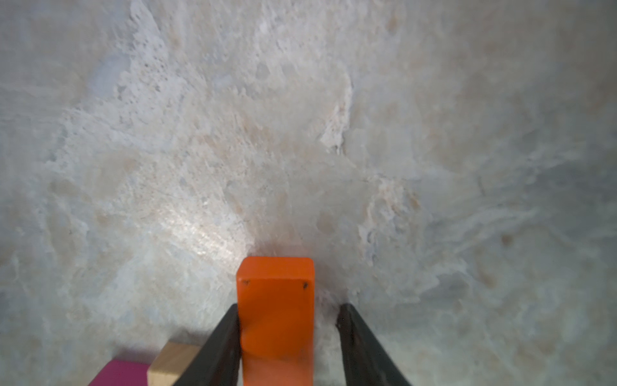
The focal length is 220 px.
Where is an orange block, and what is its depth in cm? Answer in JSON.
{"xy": [275, 282], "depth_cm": 7.7}
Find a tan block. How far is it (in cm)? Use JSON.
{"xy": [174, 358], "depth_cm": 9.9}
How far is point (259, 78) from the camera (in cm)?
8.3
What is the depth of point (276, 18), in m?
0.078
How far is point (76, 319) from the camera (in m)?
0.108
